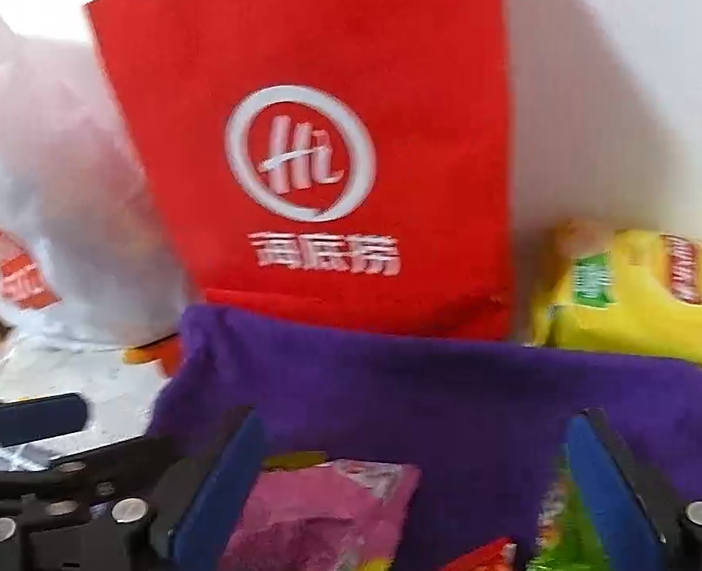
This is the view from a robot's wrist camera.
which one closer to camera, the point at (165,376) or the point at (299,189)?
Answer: the point at (299,189)
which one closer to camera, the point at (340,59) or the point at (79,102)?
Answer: the point at (340,59)
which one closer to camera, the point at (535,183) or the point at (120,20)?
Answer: the point at (120,20)
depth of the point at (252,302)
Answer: 13.6 in
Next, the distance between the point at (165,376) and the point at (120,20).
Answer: 10.2 in
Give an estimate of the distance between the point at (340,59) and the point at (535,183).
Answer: 7.7 in
